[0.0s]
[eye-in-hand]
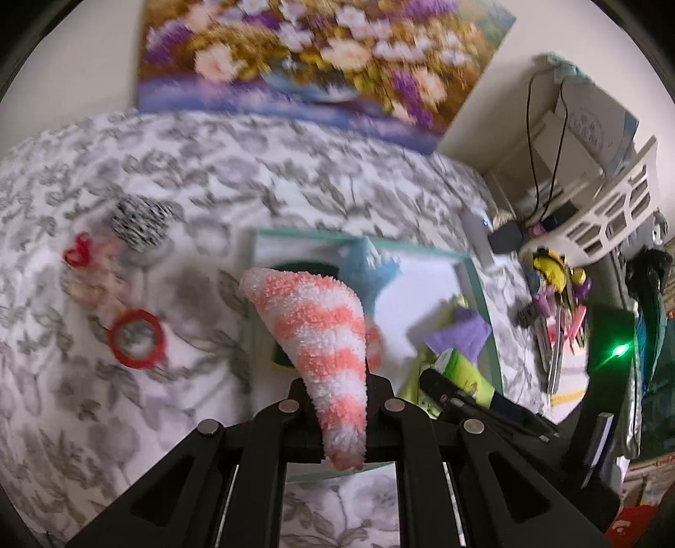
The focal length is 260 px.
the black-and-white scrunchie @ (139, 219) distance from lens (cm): 18.7
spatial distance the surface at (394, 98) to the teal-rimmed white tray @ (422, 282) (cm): 32.4
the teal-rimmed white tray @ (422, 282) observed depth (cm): 31.5
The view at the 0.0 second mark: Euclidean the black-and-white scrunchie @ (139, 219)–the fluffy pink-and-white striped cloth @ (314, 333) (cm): 21.8
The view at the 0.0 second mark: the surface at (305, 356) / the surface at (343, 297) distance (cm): 3.1
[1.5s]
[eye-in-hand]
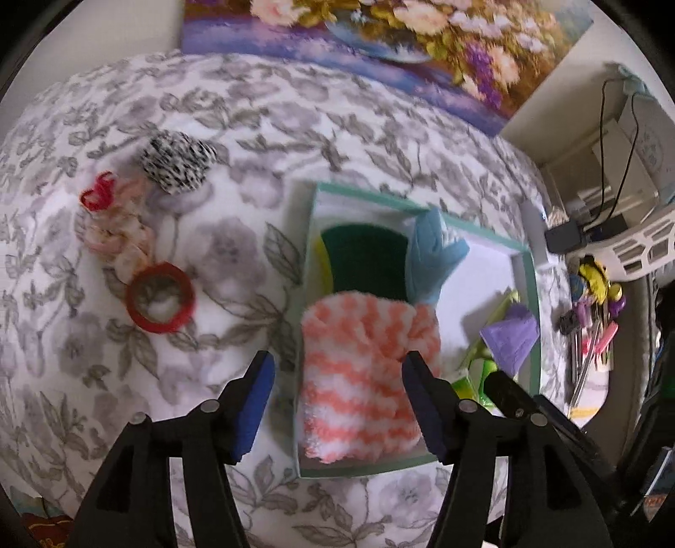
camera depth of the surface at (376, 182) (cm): 25.1
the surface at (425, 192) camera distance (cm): 27.0
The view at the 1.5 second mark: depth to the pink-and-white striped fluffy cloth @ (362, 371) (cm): 13.7
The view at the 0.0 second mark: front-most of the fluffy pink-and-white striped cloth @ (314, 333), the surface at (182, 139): fluffy pink-and-white striped cloth @ (314, 333)
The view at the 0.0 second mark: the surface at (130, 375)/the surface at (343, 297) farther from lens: surface at (130, 375)
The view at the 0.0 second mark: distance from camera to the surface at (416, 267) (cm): 32.2
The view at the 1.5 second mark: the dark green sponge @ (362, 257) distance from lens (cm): 19.0
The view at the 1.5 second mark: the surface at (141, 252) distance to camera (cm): 15.6
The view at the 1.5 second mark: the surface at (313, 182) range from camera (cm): 22.9
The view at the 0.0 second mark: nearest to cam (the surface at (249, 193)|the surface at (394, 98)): surface at (249, 193)
